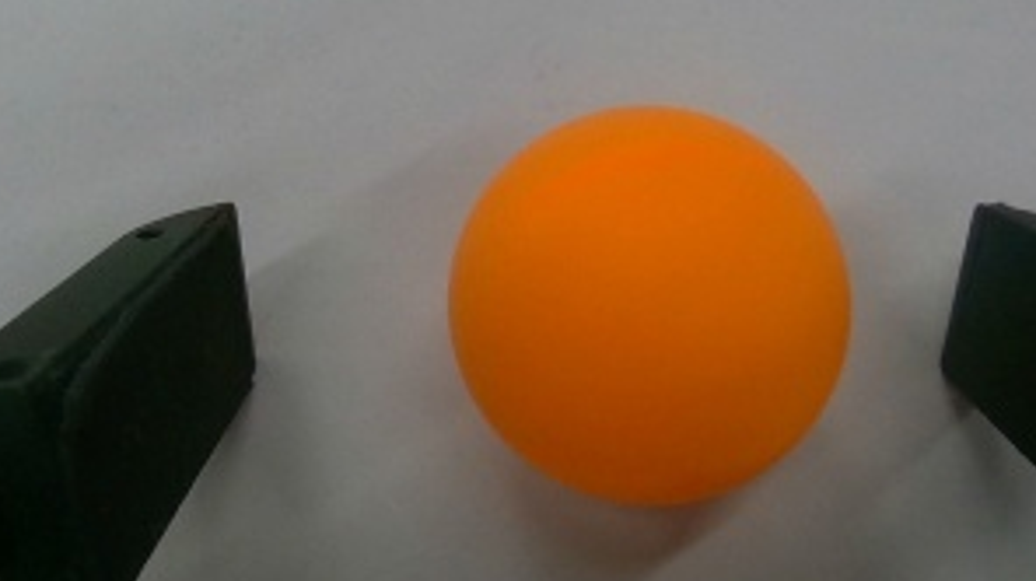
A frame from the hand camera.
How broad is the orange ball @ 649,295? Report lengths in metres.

It measures about 0.038 metres.

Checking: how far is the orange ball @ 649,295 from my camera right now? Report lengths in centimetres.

Roughly 6.6 centimetres from the viewpoint.

